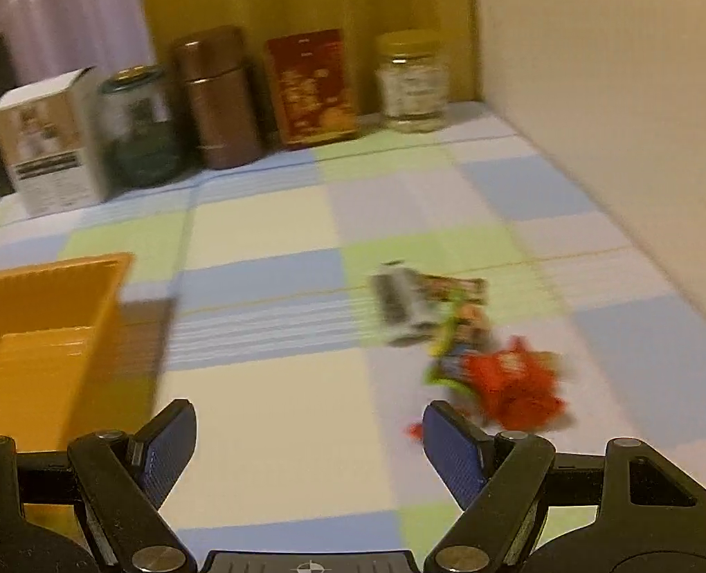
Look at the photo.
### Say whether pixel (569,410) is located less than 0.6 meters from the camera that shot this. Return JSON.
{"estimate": true}

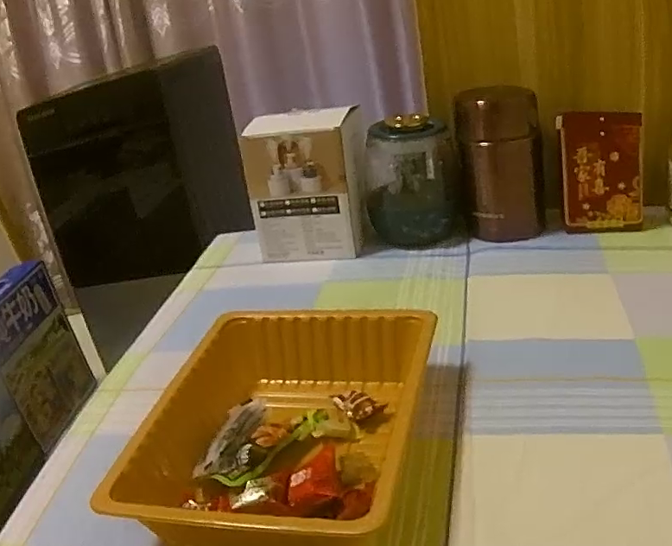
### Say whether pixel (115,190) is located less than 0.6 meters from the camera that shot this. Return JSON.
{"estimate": false}

